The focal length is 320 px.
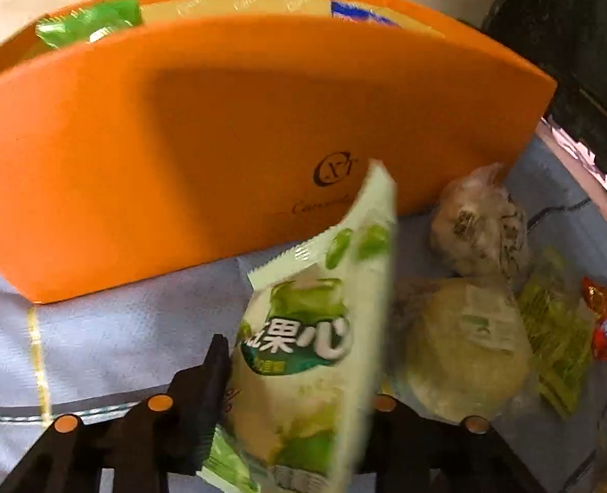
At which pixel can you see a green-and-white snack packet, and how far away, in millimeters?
(306,365), 82 millimeters

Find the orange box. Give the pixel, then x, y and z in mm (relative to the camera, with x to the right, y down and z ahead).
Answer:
(182,133), at (-38, -37, 93)

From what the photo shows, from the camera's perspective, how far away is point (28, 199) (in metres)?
0.08

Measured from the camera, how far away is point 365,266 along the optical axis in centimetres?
8.6

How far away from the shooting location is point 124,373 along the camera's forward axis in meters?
0.12

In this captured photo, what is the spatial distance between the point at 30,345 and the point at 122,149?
11.5cm

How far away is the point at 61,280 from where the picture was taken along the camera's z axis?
11.8 centimetres

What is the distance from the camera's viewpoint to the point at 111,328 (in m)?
0.13

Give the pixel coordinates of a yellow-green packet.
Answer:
[553,339]

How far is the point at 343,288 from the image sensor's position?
0.09 metres

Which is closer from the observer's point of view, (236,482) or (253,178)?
(236,482)

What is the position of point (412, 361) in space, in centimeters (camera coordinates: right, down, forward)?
(4.2, 4.3, 11.1)

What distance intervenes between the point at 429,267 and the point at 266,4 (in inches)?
10.56

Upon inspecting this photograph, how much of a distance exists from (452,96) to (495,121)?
0.162ft

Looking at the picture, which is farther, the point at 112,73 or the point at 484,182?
the point at 484,182

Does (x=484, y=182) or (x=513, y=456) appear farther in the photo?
(x=484, y=182)

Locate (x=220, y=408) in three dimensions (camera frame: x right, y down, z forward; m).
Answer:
(-0.024, 0.048, 0.084)

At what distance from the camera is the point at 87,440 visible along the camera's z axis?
0.06m

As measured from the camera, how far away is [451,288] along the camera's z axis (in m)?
0.13

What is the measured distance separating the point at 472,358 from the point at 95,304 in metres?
0.17
